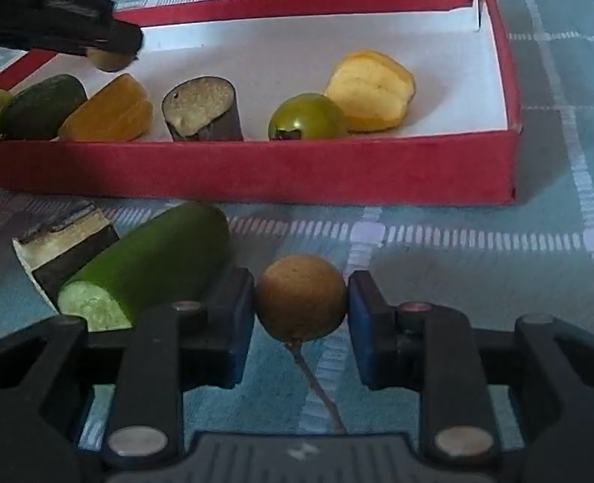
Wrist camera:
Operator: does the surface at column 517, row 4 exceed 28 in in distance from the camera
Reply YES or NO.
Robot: NO
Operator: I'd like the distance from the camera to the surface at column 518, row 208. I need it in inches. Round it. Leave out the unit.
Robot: 8
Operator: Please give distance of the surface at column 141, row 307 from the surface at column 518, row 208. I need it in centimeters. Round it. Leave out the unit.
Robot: 15
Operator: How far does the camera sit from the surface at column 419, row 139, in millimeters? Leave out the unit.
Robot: 198
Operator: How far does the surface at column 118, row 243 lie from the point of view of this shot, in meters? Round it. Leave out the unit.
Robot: 0.19
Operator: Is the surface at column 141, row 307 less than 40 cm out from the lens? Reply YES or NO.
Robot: YES
